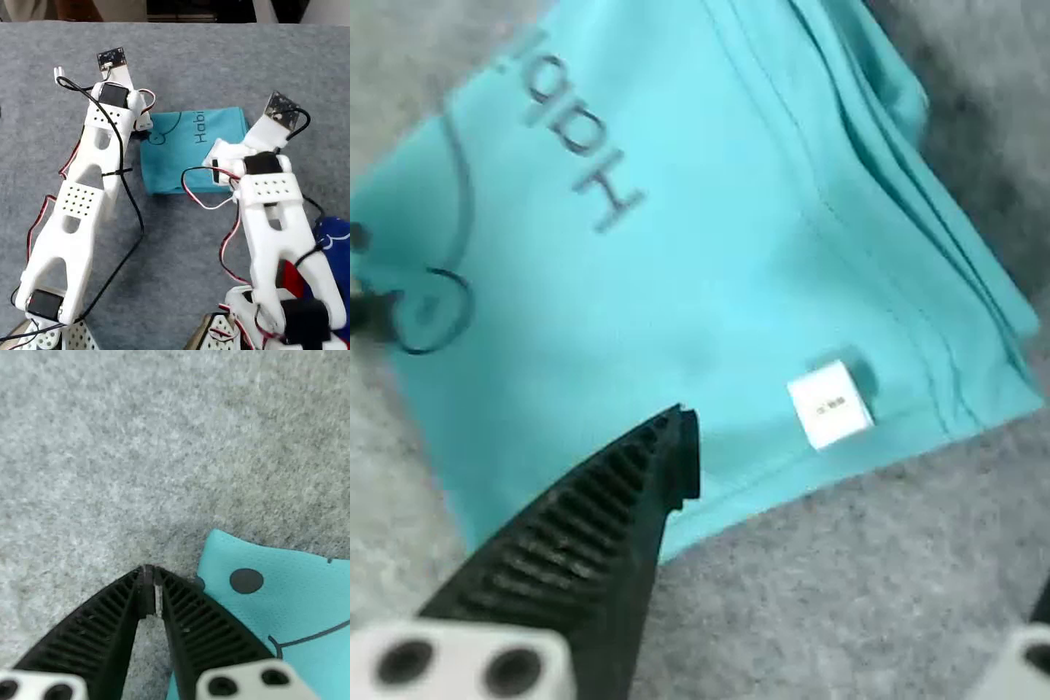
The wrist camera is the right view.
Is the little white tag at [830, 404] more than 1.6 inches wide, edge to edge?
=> no
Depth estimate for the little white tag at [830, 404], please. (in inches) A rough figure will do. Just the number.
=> 6
